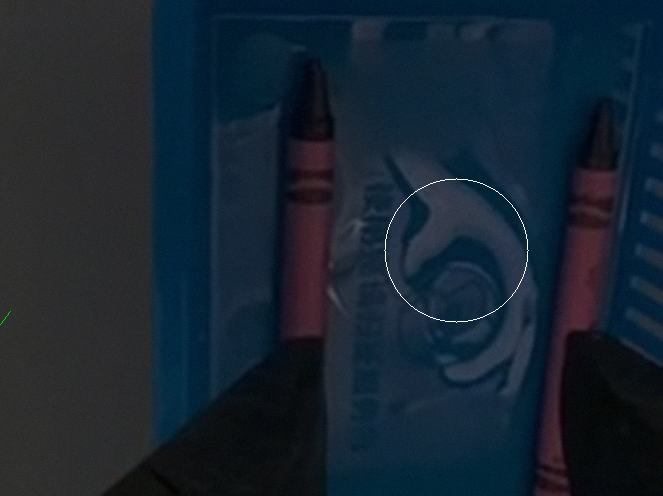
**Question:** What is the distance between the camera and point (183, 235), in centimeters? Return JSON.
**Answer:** {"estimate_cm": 12.3}

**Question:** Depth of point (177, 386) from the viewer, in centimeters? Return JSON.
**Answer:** {"estimate_cm": 13.0}

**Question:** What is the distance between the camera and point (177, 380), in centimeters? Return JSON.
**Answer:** {"estimate_cm": 13.0}

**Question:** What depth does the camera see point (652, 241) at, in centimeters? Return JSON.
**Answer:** {"estimate_cm": 19.6}

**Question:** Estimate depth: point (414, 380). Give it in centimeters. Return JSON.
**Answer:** {"estimate_cm": 20.5}

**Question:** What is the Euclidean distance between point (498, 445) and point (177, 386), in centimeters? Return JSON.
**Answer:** {"estimate_cm": 10.5}

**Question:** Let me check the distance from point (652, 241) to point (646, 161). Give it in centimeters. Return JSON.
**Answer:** {"estimate_cm": 1.6}

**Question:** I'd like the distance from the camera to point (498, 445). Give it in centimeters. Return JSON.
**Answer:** {"estimate_cm": 21.6}

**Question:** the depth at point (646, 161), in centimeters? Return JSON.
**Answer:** {"estimate_cm": 19.4}

